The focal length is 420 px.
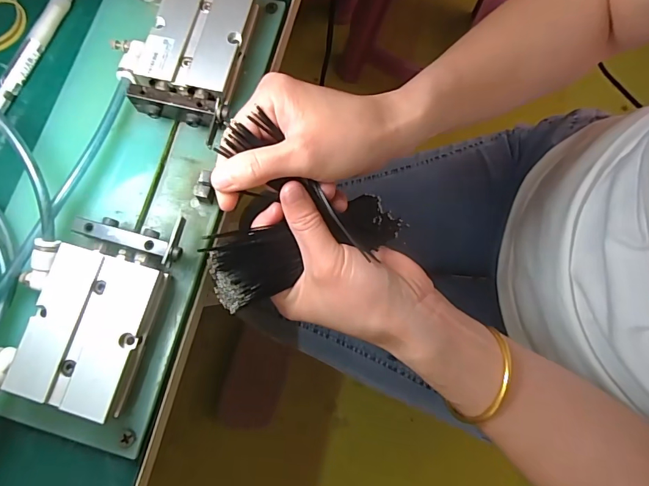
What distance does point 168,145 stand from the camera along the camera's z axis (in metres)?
0.24

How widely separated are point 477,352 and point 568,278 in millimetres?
146

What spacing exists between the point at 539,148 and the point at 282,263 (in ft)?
1.12

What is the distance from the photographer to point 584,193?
34.8cm

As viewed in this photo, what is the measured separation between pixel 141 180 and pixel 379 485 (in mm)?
1085

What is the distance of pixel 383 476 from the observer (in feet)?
3.63

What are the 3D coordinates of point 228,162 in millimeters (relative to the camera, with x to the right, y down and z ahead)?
(-52, -44, 217)

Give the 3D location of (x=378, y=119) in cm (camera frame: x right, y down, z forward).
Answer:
(2.8, -6.7, 22.3)

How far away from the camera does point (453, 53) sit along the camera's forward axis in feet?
0.85

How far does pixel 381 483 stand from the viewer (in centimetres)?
109.3

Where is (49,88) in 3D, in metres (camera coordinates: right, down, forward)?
(-0.181, -0.102, 0.252)

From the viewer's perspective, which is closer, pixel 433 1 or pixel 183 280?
pixel 183 280

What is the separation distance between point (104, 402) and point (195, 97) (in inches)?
6.44

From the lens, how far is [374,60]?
3.110 ft

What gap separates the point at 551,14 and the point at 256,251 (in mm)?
245

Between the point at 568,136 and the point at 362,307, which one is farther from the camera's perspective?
the point at 568,136

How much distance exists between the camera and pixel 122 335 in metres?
0.20

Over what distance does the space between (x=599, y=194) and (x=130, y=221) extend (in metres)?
0.33

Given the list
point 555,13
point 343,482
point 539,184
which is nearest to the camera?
point 555,13

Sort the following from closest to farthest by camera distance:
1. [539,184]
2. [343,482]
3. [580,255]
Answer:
1. [580,255]
2. [539,184]
3. [343,482]

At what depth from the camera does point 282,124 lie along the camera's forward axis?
0.729 ft

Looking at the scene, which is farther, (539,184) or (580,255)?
(539,184)

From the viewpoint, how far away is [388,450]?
1145mm
